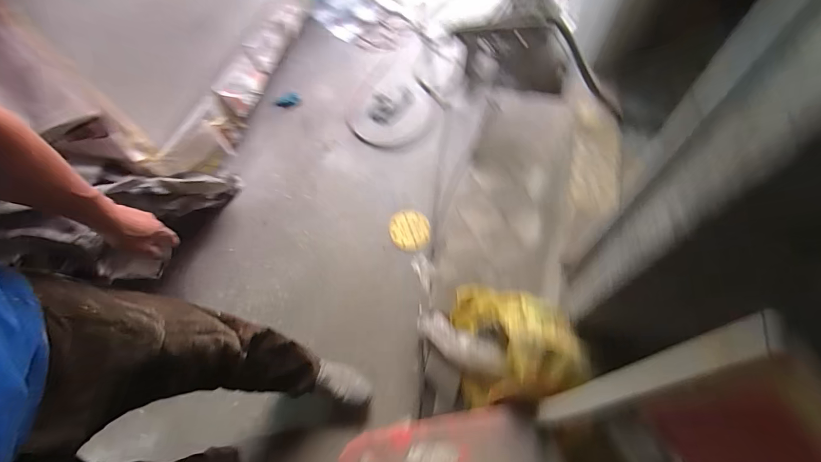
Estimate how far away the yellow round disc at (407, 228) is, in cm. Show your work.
Edges: (388, 230), (431, 230)
Physical size ≈ 15.3 cm
Size in pixels = 431 - 388 = 43 px
Focal length ≈ 370 px
Distance from the camera = focal length * physical size / size in pixels = 370 * 15.3 / 43 = 131.7 cm
